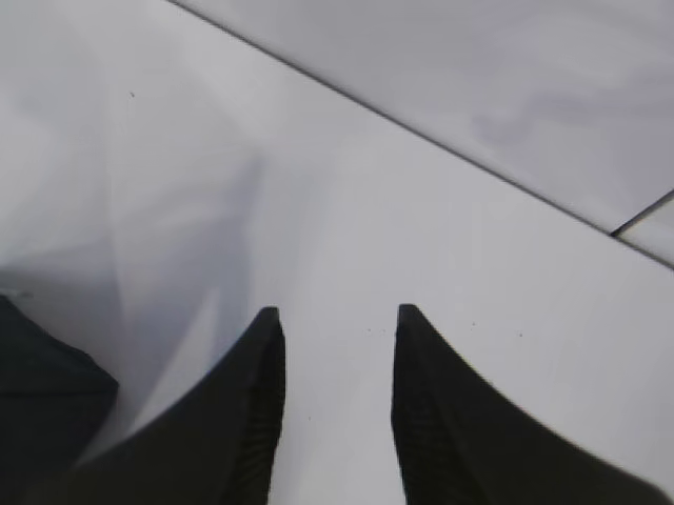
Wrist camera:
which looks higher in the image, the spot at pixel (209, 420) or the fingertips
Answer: The fingertips.
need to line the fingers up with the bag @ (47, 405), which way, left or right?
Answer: left
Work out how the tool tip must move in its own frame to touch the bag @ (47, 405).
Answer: 12.9 cm to the left, then 9.6 cm down, then 8.7 cm forward.
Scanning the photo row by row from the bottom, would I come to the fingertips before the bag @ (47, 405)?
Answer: No.
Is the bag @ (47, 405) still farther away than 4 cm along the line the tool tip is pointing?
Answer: Yes.
